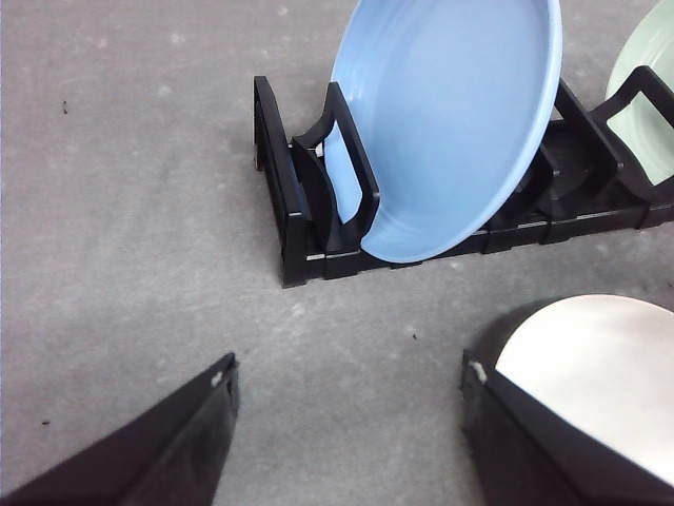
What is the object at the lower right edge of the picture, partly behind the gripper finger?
A white plate.
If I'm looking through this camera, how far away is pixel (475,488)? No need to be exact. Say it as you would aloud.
Twenty-eight centimetres
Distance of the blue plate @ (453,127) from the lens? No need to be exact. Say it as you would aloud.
Twenty-nine centimetres
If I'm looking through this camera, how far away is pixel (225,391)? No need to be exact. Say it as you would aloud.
Eleven centimetres
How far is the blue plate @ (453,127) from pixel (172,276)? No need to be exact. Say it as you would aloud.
Twenty-one centimetres
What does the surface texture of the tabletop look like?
The tabletop is grey and mottled, with a few small dark specks.
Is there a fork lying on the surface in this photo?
No, there is no fork visible on the surface.
